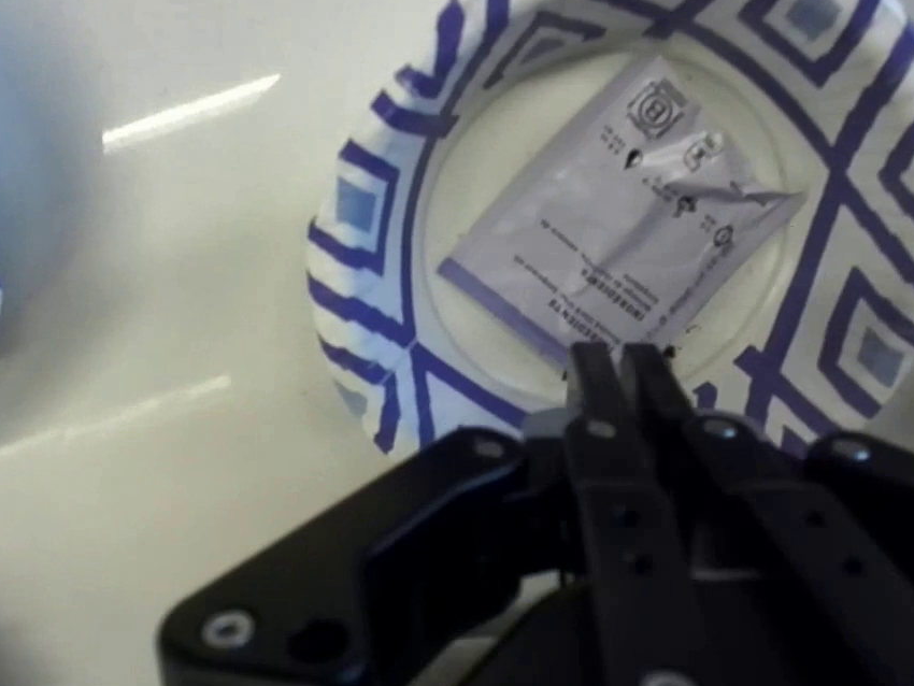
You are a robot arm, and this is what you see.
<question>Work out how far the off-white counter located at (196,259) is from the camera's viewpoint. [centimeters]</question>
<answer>Looking through the camera, the off-white counter located at (196,259) is about 20.7 centimeters away.</answer>
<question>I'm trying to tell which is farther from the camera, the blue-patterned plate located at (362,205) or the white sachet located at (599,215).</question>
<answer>In this photo, of the blue-patterned plate located at (362,205) and the white sachet located at (599,215), the more distant one is the white sachet.</answer>
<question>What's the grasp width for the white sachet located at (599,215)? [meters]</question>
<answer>The real-world width of the white sachet located at (599,215) is close to 0.073 meters.</answer>
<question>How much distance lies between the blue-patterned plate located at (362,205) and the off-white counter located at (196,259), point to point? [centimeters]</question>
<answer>Measured in 3D, the distance from the blue-patterned plate located at (362,205) to the off-white counter located at (196,259) is 6.2 centimeters.</answer>
